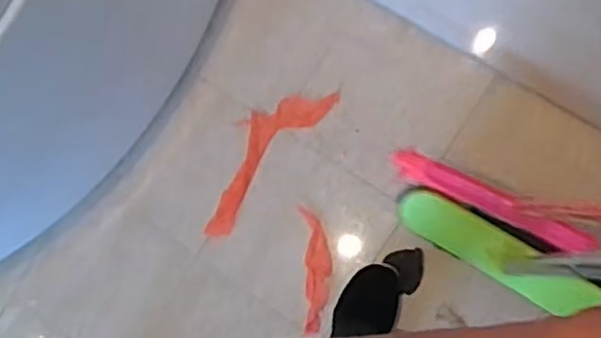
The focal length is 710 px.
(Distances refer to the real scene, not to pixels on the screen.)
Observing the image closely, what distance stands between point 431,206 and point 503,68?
1.021ft

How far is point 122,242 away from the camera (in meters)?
1.417

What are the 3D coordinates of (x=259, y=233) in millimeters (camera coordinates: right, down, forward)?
(-79, 124, 1357)

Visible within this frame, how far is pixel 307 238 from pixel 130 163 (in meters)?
0.401

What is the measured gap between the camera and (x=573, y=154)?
123.2 cm

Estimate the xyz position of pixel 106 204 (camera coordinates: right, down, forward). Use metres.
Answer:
(-0.389, 0.072, 1.441)

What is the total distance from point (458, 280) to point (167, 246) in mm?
562

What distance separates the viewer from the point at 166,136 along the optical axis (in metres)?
1.445

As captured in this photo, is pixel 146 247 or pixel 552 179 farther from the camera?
pixel 146 247

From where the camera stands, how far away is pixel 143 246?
1.405 metres

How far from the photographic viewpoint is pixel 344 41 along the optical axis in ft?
4.546

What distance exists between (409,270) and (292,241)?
228mm

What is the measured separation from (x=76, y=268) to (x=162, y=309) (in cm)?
20.0

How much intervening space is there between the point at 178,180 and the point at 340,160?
32.6cm

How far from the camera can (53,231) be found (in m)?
1.430

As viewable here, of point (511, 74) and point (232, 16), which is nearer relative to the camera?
point (511, 74)

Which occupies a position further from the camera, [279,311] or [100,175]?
[100,175]

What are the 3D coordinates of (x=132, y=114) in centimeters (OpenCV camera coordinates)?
(-32.9, -10.5, 141.8)

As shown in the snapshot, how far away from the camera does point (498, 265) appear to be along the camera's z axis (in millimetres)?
1102

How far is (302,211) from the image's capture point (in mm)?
1353

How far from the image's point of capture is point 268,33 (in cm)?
141.9
